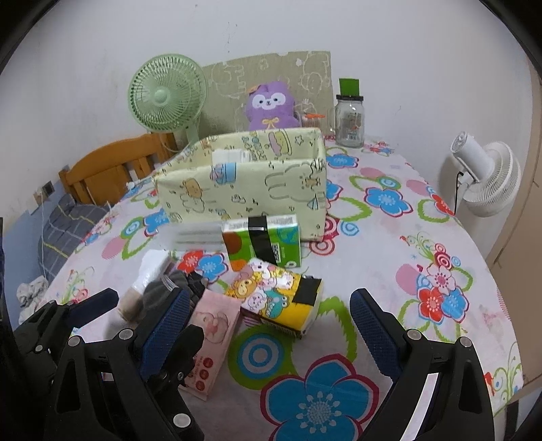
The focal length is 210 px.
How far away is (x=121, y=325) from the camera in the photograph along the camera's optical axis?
0.571 ft

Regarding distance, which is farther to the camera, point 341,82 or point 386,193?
point 341,82

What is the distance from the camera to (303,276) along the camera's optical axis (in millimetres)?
176

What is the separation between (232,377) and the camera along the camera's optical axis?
0.441 ft

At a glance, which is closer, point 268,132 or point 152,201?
point 268,132

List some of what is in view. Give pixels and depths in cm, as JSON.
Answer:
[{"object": "wooden headboard", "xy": [112, 166], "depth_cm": 72.9}]

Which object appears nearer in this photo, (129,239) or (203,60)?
(129,239)

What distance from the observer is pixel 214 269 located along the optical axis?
8.92 inches

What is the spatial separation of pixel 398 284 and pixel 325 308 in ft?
0.267

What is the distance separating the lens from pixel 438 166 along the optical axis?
573mm

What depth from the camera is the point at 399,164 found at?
1.295ft

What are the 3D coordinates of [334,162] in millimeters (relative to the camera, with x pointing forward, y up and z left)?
(416, 150, -141)

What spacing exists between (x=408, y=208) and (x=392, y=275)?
14.2 centimetres

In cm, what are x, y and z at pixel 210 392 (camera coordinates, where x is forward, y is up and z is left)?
(12.4, -12.6, 4.6)

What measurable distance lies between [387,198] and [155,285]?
0.337 meters

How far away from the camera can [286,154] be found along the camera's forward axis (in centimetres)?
31.6

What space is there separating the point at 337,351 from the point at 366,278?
81 mm

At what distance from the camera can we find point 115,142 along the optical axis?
0.651 metres
